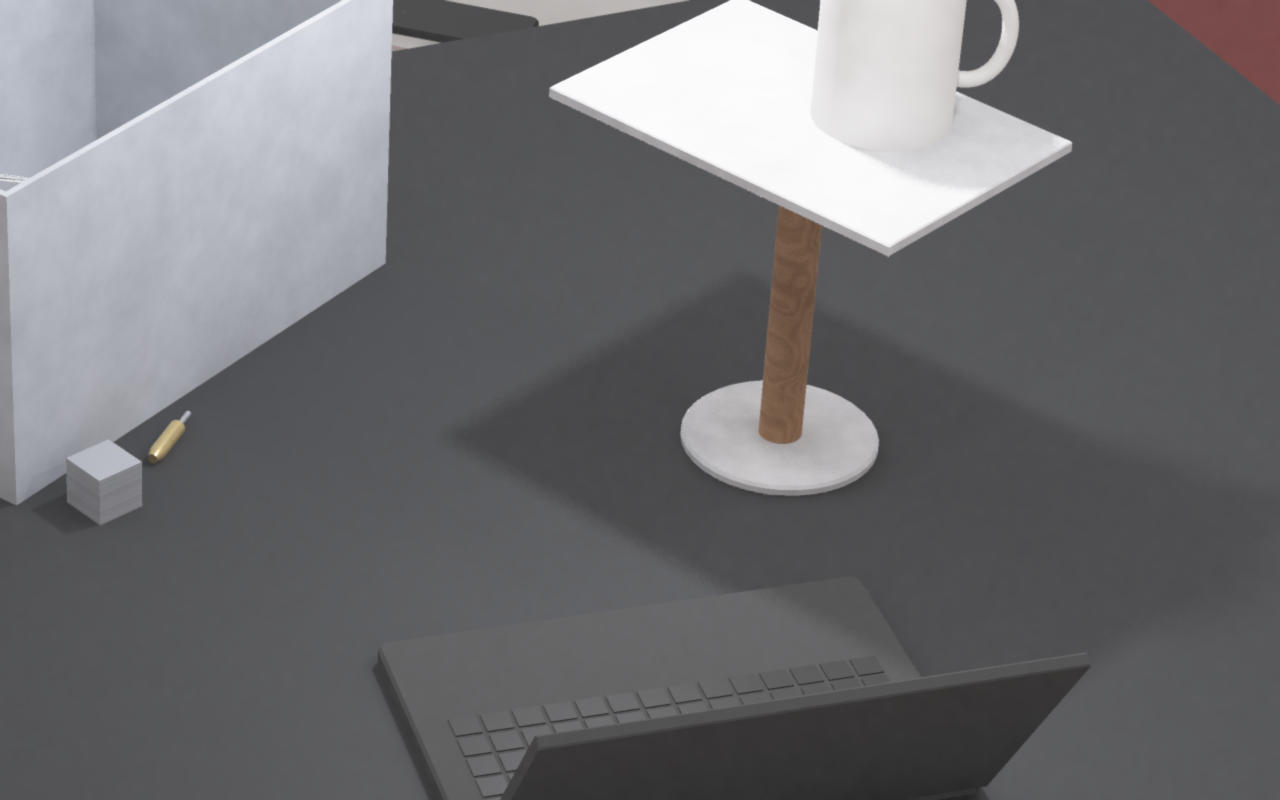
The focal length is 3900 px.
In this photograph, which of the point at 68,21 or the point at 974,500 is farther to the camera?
the point at 68,21

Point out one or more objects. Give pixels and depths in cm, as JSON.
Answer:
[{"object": "plug", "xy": [168, 439], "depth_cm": 247.0}]

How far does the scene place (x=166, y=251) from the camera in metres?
2.458

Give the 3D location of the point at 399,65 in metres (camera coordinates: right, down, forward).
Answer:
(-0.181, -0.252, 2.934)

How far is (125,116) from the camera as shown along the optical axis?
2.766 m

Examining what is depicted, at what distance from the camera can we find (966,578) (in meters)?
2.410

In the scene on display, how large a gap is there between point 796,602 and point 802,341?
197 millimetres

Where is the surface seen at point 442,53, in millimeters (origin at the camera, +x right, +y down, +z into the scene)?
(-150, -263, 2954)

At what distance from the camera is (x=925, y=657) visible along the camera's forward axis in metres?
2.338

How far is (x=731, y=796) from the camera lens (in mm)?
2124

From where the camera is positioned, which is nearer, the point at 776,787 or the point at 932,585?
the point at 776,787

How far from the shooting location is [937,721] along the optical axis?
2.086m

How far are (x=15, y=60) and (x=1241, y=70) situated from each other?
2.472 metres

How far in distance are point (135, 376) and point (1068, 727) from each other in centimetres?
63.7

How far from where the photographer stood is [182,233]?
8.090ft

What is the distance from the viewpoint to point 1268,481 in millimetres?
2522

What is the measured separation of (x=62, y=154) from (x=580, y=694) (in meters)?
0.714
